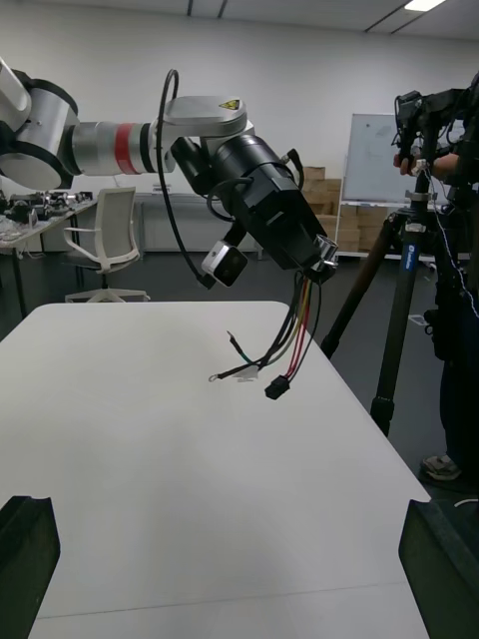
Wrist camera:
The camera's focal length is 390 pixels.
the spot at (415, 269) depth	0.94 metres
front-most of the spot at (257, 280), the spot at (80, 264)	The spot at (80, 264)
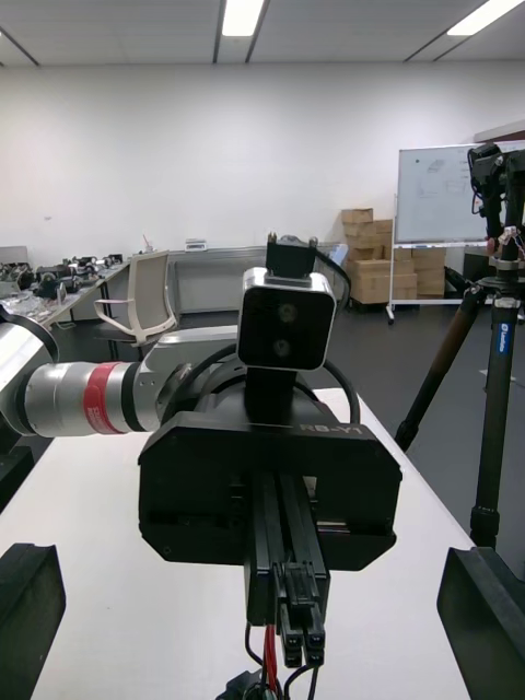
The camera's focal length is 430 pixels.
the spot at (261, 2) depth	3.45 metres
front-most of the spot at (44, 307), the spot at (428, 276)	The spot at (44, 307)
